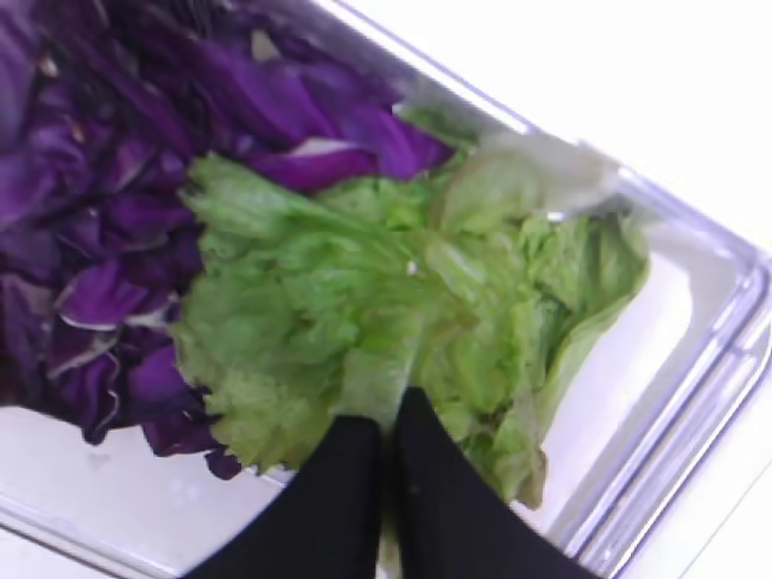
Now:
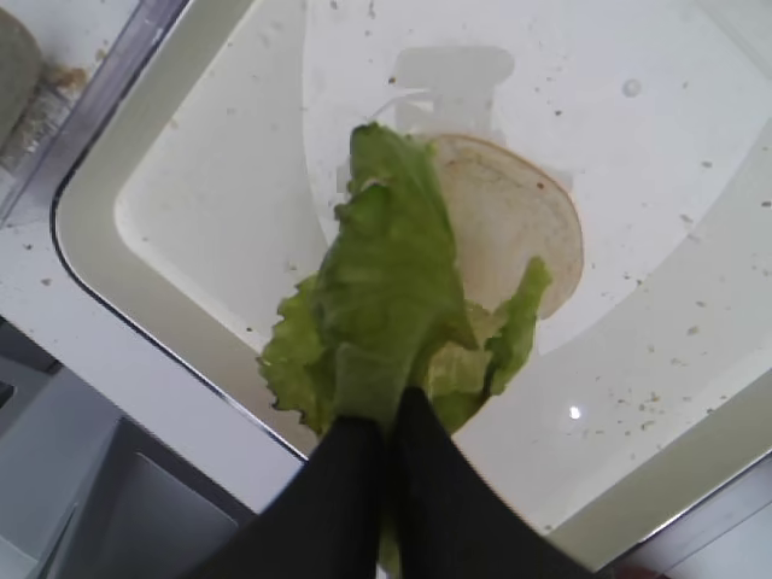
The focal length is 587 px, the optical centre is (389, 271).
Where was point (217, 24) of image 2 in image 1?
out of view
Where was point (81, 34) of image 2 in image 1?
out of view
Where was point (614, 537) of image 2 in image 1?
out of view
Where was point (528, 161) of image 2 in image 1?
out of view
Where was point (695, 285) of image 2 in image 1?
out of view
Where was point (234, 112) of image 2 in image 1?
out of view
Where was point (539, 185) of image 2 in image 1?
out of view
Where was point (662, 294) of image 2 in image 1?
out of view
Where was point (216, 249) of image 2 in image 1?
out of view
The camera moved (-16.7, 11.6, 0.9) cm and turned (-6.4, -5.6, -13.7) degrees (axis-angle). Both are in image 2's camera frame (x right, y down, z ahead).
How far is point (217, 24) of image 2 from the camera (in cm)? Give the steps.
Match in image 1: out of view, so can't triangulate
Depth ≈ 20.5 cm
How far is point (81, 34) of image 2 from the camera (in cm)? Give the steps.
Match in image 1: out of view, so can't triangulate
Depth ≈ 21.7 cm
